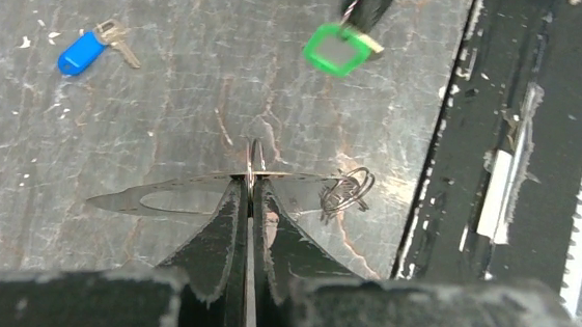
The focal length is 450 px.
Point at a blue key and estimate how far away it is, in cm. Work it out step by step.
Position in the image: (77, 57)
Edges: (63, 72), (96, 39)
Size in pixels = √((96 − 63)² + (72 − 39)²) = 47 px
Physical size ≈ 3.9 cm
Depth = focal length × physical size ÷ size in pixels = 450 × 3.9 ÷ 47 = 37.3 cm
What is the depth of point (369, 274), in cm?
33.1
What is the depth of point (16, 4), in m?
0.398
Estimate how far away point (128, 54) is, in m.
0.380
